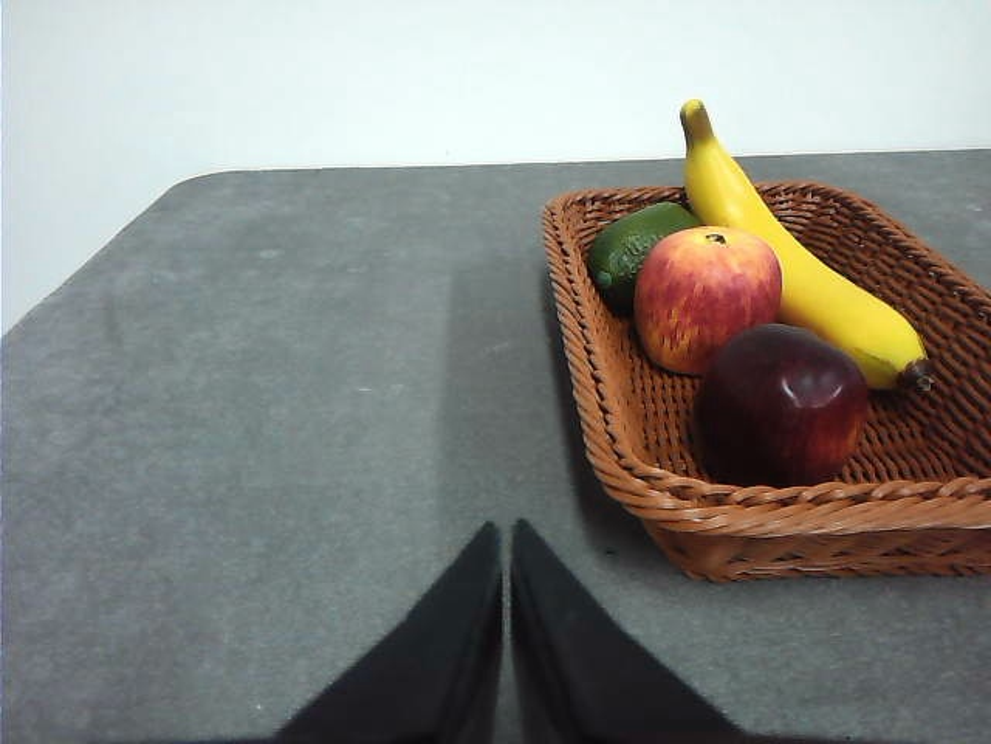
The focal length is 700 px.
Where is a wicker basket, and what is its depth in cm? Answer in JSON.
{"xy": [620, 420], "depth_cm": 24.1}
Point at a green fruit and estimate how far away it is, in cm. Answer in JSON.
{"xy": [635, 247], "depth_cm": 38.4}
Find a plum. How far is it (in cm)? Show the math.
Position in the image: (782, 403)
Edge pixels: (694, 401), (866, 409)
Apparent size = sqrt((866 - 694)^2 + (409 - 401)^2) = 172 px
True size: about 6.5 cm
Distance = focal length * true size / apparent size = 700 * 6.5 / 172 = 26.5 cm
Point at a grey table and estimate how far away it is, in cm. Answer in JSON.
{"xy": [281, 403], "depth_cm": 36.1}
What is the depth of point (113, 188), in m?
0.70
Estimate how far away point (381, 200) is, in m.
0.62
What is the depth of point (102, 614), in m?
0.25
